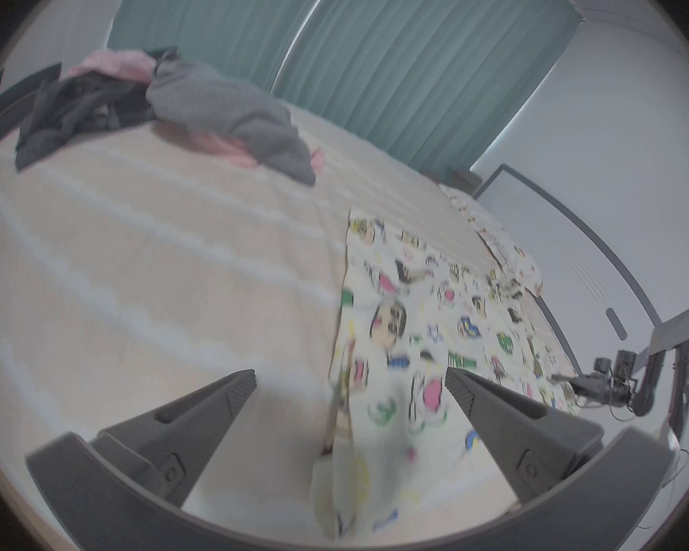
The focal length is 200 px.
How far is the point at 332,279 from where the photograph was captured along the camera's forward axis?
0.627ft

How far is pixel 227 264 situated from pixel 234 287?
0.077ft

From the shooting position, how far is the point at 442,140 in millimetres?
1308

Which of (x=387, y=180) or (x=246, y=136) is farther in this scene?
(x=387, y=180)

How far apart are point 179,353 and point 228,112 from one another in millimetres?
281

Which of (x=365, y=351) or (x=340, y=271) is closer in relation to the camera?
(x=365, y=351)

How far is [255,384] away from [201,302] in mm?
67

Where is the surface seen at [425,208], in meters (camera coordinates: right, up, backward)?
(0.255, 0.214, -0.594)

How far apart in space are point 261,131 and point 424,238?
1.134 feet

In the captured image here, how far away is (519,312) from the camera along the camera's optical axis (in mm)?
385

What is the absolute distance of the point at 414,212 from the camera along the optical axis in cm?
48.7

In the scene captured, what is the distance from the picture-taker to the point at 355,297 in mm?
187

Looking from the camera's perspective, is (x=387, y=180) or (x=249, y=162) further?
(x=387, y=180)

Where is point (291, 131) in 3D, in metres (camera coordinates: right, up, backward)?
(-0.087, 0.235, -0.282)

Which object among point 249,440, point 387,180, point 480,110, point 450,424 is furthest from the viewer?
point 480,110

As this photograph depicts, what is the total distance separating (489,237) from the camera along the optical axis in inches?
29.40

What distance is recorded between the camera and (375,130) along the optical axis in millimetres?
1244

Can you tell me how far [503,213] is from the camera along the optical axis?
105.8cm

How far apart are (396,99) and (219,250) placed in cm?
157.4

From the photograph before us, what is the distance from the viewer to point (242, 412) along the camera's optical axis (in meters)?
0.092

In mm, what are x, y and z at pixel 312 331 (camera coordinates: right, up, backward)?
(-24, -42, -147)

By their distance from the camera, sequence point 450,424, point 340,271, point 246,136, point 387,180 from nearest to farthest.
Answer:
point 450,424, point 340,271, point 246,136, point 387,180

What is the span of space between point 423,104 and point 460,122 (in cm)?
35.2
